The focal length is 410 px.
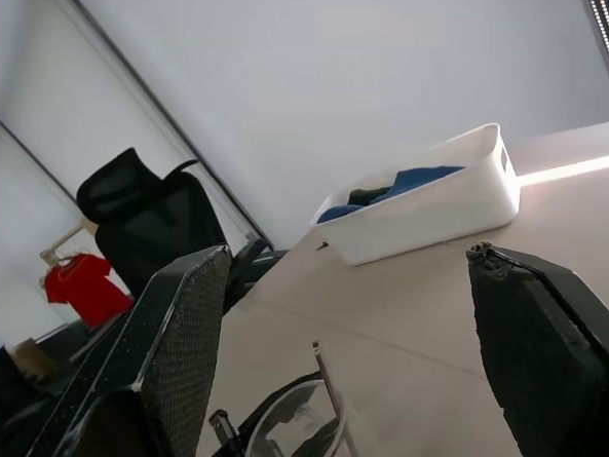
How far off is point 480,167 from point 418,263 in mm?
147

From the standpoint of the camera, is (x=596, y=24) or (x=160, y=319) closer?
(x=160, y=319)

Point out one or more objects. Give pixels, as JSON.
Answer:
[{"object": "black office chair", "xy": [139, 217]}]

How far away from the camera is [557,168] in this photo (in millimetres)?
500

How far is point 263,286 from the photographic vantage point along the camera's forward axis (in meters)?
0.765

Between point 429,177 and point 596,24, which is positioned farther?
point 596,24

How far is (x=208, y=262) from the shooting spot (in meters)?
0.087

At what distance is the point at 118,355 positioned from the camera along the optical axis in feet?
0.197

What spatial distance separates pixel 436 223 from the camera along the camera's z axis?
0.488 metres

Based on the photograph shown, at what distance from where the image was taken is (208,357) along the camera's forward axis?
8.2 centimetres

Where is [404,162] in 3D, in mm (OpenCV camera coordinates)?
(141, -93, 576)

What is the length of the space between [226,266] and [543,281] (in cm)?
6.7

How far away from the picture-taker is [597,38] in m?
0.751

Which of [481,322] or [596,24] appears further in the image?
[596,24]

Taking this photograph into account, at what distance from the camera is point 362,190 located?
0.597 metres

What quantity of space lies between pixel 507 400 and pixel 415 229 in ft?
1.436

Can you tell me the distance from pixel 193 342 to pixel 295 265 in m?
0.683

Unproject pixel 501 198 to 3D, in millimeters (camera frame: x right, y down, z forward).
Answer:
(215, -33, 441)
